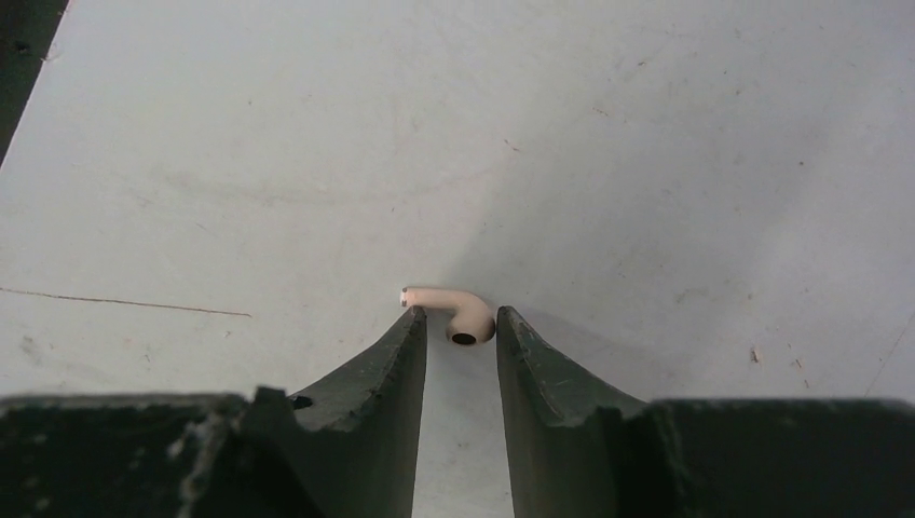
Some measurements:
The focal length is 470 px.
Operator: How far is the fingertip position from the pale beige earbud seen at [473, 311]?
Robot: Approx. 0.005 meters.
